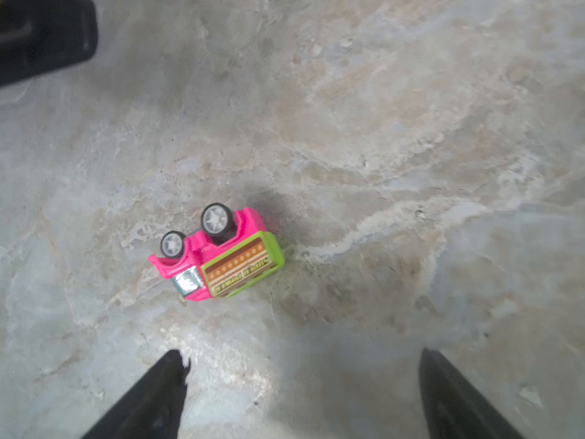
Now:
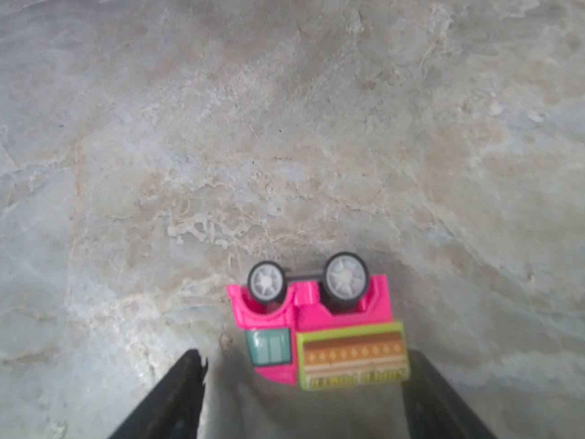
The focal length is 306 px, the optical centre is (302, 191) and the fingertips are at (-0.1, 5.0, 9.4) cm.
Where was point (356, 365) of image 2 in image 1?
[238, 268]
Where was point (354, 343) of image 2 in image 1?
[234, 256]
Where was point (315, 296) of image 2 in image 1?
[204, 239]
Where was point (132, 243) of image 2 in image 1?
[101, 263]
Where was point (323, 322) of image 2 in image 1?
[215, 253]
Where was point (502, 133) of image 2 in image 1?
[325, 67]
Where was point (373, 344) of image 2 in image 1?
[246, 251]
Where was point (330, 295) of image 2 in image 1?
[211, 234]
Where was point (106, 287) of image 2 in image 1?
[95, 299]
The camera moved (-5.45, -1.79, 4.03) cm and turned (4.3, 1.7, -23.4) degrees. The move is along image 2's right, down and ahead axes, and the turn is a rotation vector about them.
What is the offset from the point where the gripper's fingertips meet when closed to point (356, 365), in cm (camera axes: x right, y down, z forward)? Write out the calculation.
Match in image 1: (238, 268)
Lens distortion: small
With the camera's turn undone = (238, 268) rotated by (-4.3, -1.7, 23.4) degrees = (197, 258)
Disparity in x = 197 - 356 = -159 px
Pixels from centre = 197 - 302 = -105 px
Depth = (focal length * move right - pixels from centre * move ahead) / disparity = (306 * (-5.45) - (-105) * 4.03) / (-159) = (-1667.7 - (-423.15)) / (-159) = -1244.55 / (-159) = 7.8 cm
Right of the camera: about 1.4 cm
Down from the camera: about 4.2 cm
From the fingertips = (right, down, depth) - fingertips = (1.4, 4.2, 7.8) - (-0.1, 5.0, 9.4) = (1.5, -0.8, -1.6) cm
Between the fingers? maybe
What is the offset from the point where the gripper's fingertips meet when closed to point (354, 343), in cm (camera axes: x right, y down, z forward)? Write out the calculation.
Match in image 1: (234, 256)
Lens distortion: small
With the camera's turn undone = (234, 256) rotated by (-4.3, -1.7, 23.4) degrees = (198, 245)
Disparity in x = 198 - 354 = -156 px
Pixels from centre = 198 - 302 = -104 px
Depth = (focal length * move right - pixels from centre * move ahead) / disparity = (306 * (-5.45) - (-104) * 4.03) / (-156) = (-1667.7 - (-419.12)) / (-156) = -1248.58 / (-156) = 8.0 cm
Right of the camera: about 1.4 cm
Down from the camera: about 3.7 cm
From the fingertips = (right, down, depth) - fingertips = (1.4, 3.7, 8.0) - (-0.1, 5.0, 9.4) = (1.5, -1.3, -1.4) cm
Between the fingers? no
